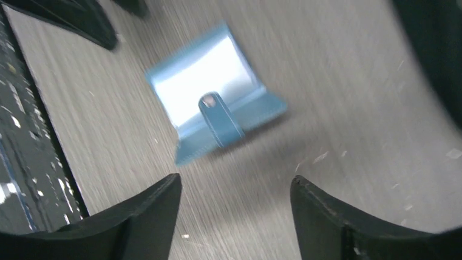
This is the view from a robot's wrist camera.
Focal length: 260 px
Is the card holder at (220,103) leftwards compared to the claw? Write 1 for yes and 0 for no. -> 1
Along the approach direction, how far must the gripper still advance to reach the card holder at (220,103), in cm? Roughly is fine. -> It's 8 centimetres.
